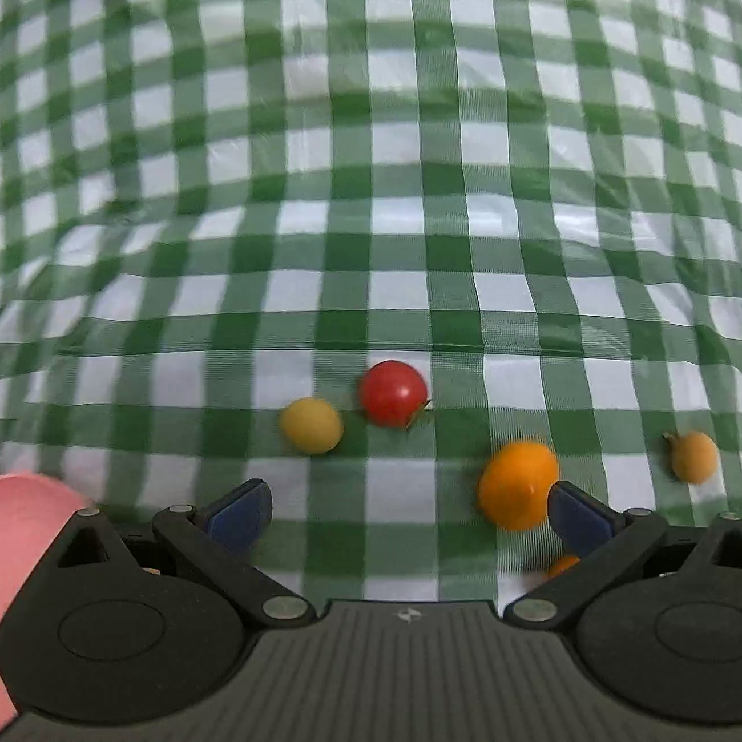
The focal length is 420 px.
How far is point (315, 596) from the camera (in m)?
0.170
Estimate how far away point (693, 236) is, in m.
0.245
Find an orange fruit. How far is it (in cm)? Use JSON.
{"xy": [518, 484], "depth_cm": 17.2}
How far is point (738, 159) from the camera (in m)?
0.240
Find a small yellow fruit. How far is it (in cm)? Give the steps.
Location: (311, 426)
Opposite edges: (291, 403), (333, 448)
Span in pixels = sqrt((333 - 291)**2 + (448 - 403)**2) = 62 px
Physical span ~ 2.9 cm
Depth = focal length * physical span / span in pixels = 420 * 2.9 / 62 = 19.6 cm
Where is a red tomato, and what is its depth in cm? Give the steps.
Location: (392, 392)
Opposite edges: (367, 418), (415, 368)
Span in pixels = sqrt((415 - 367)**2 + (418 - 368)**2) = 69 px
Physical span ~ 3.3 cm
Depth = focal length * physical span / span in pixels = 420 * 3.3 / 69 = 20.1 cm
